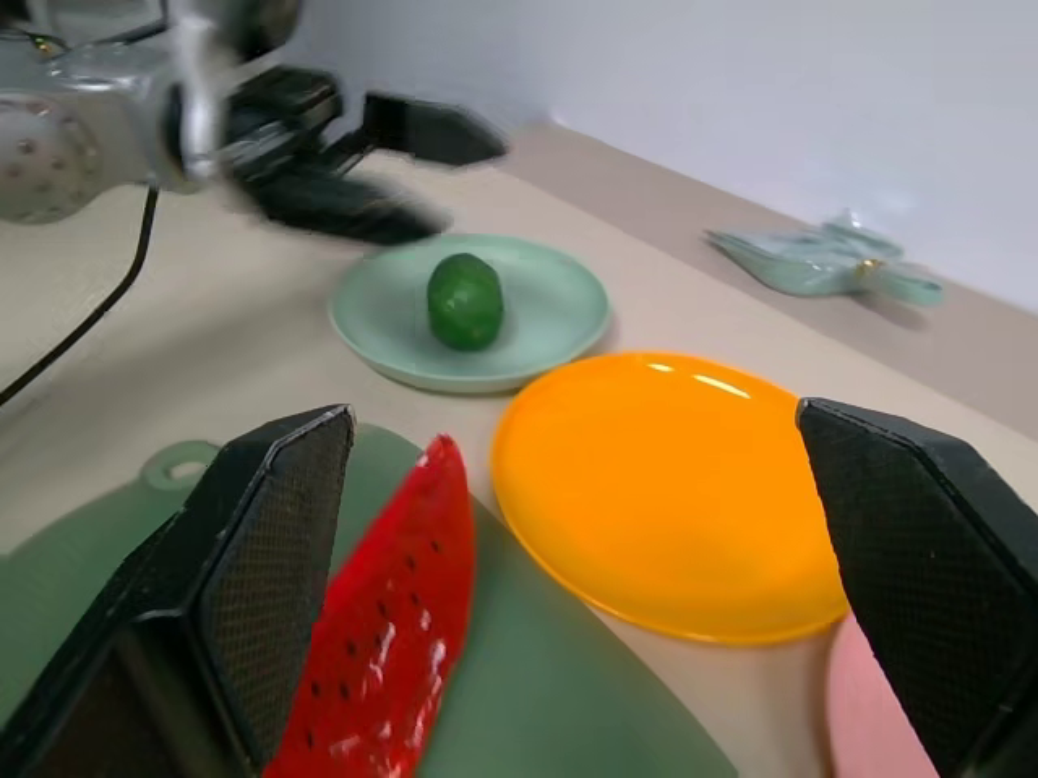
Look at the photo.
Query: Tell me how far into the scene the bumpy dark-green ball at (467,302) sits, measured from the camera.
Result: 16.3 in.
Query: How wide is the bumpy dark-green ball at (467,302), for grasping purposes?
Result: 2.0 in.
